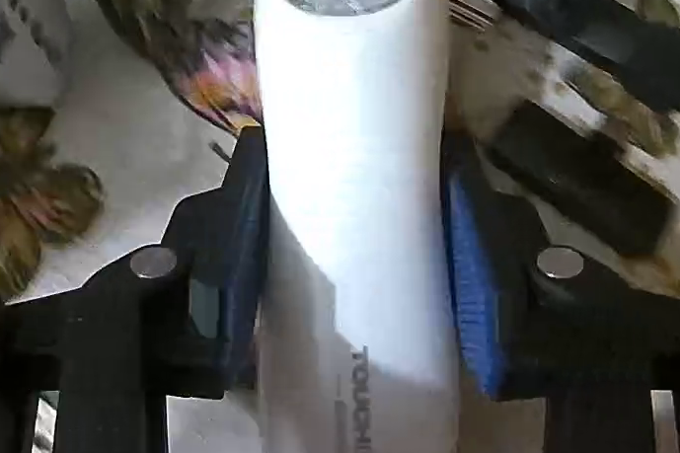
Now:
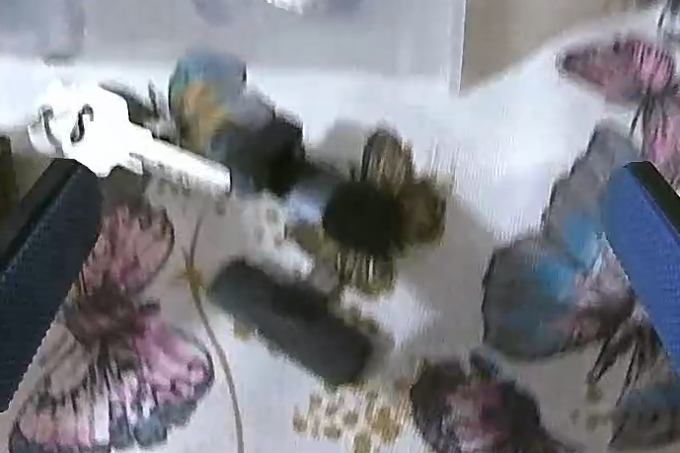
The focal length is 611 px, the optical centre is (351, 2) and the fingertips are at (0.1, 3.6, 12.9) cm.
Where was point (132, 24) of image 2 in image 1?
out of view
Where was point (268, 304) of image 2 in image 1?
[557, 160]
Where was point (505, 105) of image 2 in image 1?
out of view
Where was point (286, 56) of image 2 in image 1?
out of view
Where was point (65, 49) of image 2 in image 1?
out of view
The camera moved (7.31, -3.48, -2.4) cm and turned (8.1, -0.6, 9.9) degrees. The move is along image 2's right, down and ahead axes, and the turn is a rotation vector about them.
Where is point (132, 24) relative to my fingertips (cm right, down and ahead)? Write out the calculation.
Match in image 1: out of view, so can't triangulate
Estimated depth ≈ 18.4 cm
Right of the camera ≈ -6.9 cm
Down from the camera ≈ 0.7 cm
From the fingertips = (right, down, depth) - fingertips = (-6.9, 0.7, 18.4) - (0.1, 3.6, 12.9) = (-7.0, -2.9, 5.5) cm
Would closing now pinch that exact spot? no
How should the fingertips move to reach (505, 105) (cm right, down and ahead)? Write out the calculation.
Match in image 1: out of view, so can't triangulate
Estimated depth ≈ 17.4 cm
Right of the camera ≈ 4.6 cm
Down from the camera ≈ 3.0 cm
From the fingertips = (right, down, depth) - fingertips = (4.6, 3.0, 17.4) - (0.1, 3.6, 12.9) = (4.5, -0.6, 4.5) cm
Would closing now pinch that exact spot? no
